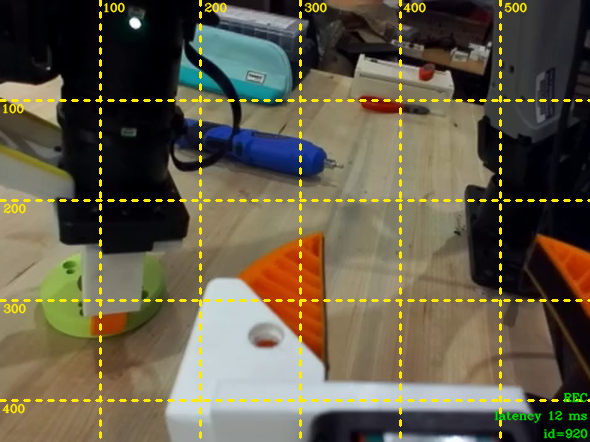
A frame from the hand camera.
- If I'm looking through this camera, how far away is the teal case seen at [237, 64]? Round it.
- The teal case seen at [237, 64] sits about 75 centimeters away.
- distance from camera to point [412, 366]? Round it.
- Somewhere near 34 centimeters.
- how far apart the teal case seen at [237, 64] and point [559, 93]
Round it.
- approx 52 centimeters
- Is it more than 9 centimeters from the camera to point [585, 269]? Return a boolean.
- True
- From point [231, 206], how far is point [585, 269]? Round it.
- Close to 39 centimeters.
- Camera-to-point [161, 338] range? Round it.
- Its depth is about 34 centimeters.
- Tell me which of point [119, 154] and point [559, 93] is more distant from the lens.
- It would be point [559, 93].
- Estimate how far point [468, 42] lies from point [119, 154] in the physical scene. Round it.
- That's roughly 157 centimeters.
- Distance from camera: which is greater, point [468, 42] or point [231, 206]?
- It's point [468, 42].
